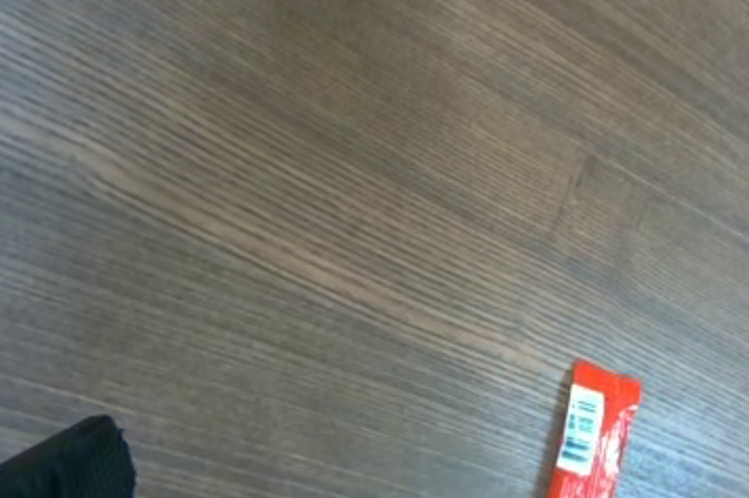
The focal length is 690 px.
The red packet at (604, 391): still ahead of the fingertips after they advance 0.1 m in the direction they face? True or false?
Answer: True.
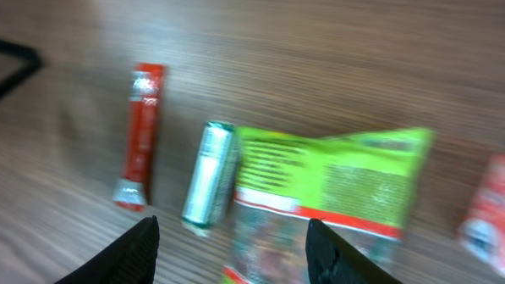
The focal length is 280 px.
The red packet at (131, 191): still ahead of the fingertips after they advance 0.1 m in the direction they face? True or false?
Answer: True.
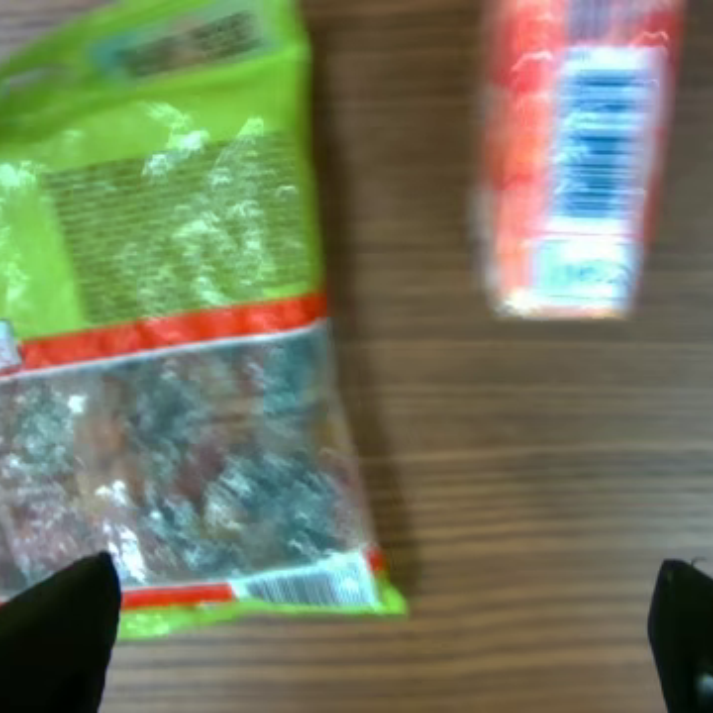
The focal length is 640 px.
The small packet at (58, 230): still ahead of the fingertips after they advance 0.17 m in the direction they face? True or false?
Answer: False.
